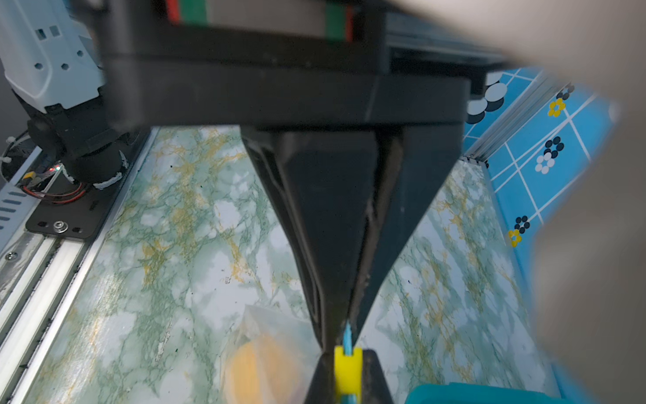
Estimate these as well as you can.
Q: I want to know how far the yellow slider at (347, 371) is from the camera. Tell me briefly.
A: Roughly 8.6 cm from the viewpoint.
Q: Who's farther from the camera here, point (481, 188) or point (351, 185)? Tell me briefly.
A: Looks like point (481, 188).
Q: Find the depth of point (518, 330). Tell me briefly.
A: 54.9 cm or so.
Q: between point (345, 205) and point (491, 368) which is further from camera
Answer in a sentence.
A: Point (491, 368) is more distant.
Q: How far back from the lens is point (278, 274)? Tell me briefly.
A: 44.6 cm.
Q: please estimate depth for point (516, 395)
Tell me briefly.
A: Approximately 36.6 cm.
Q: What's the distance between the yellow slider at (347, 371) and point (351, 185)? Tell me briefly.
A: Straight line: 5.3 cm.
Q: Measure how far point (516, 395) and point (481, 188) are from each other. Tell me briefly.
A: About 48.5 cm.
